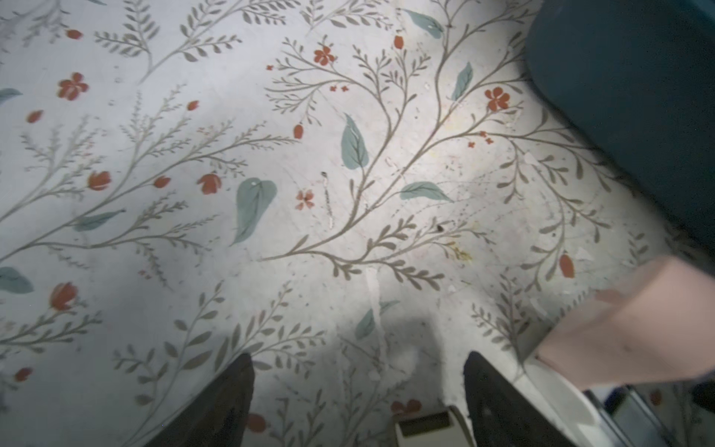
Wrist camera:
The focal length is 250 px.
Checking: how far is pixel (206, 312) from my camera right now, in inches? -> 4.5 in or so.
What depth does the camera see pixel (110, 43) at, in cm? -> I'd estimate 15.0 cm.
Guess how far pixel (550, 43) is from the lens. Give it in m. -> About 0.129 m.
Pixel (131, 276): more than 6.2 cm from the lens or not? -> yep
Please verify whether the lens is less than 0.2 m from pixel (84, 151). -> yep
